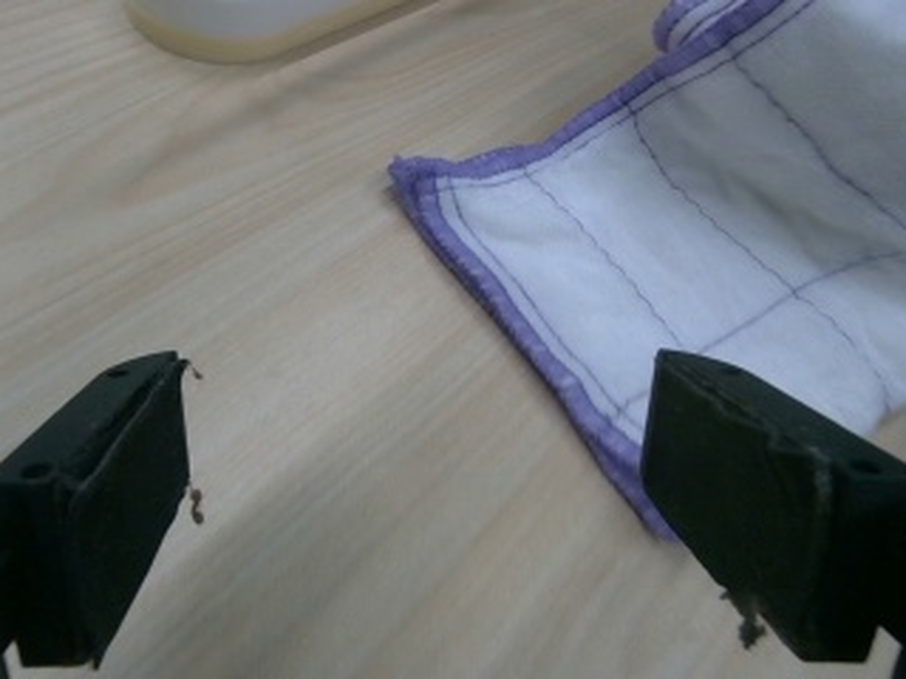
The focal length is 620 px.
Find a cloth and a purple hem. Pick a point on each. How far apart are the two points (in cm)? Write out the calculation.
Cloth: pixel (729, 224), depth ≈ 21.8 cm
Purple hem: pixel (414, 173), depth ≈ 19.3 cm
Offset across the image ≈ 11.5 cm
Depth offset = 21.8 - 19.3 = 2.5 cm
Total distance = sqrt(offset across the image^2 + depth offset^2) = sqrt(11.5^2 + 2.5^2) = 11.8 cm
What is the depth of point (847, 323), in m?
0.203
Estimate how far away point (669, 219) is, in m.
0.218
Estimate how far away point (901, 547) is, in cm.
6.0
